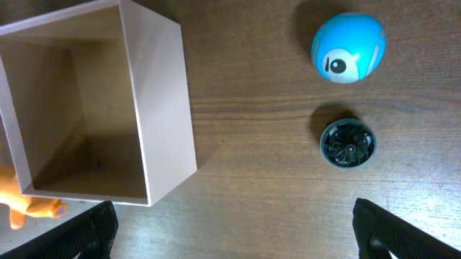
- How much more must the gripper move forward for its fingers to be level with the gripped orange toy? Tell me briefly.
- Around 191 millimetres forward.
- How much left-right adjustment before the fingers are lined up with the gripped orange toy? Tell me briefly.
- It comes to 288 millimetres to the left.
